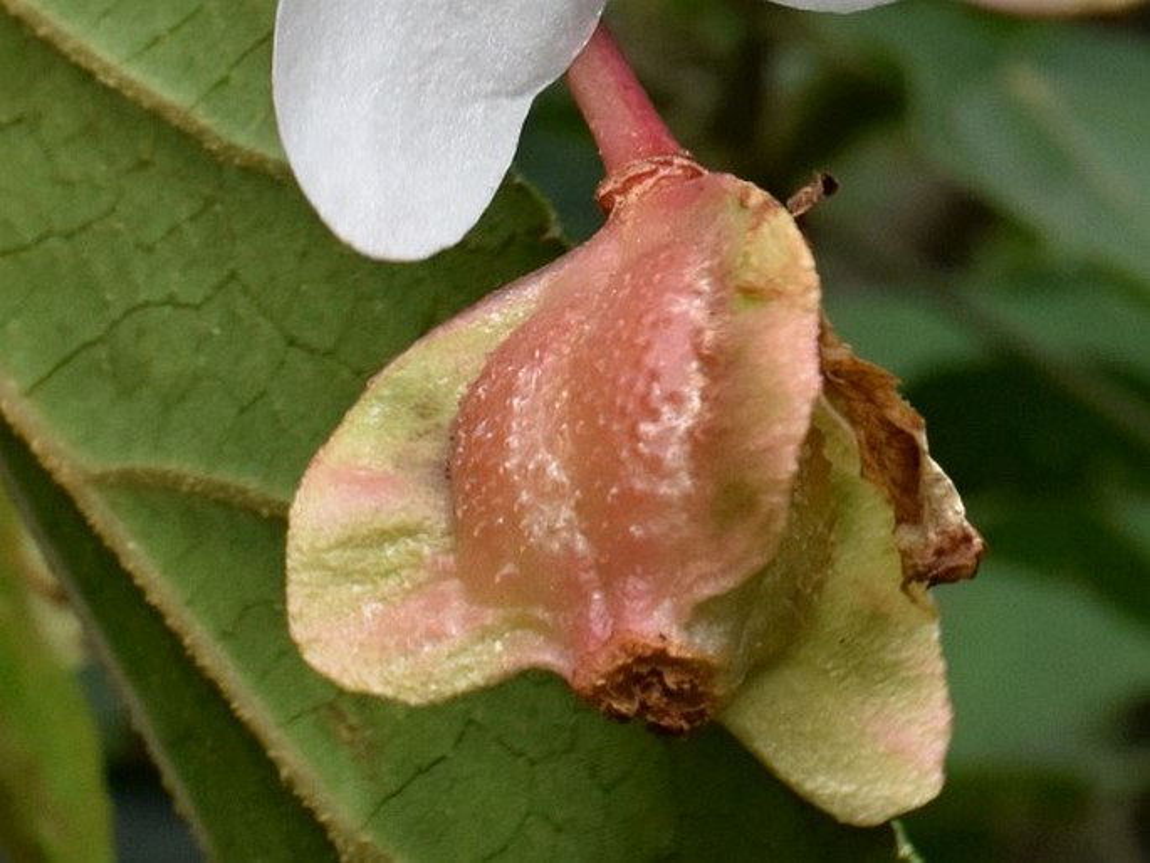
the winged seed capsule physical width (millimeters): 19
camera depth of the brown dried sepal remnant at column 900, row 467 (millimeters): 97
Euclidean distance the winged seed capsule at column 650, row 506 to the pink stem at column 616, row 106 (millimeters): 17
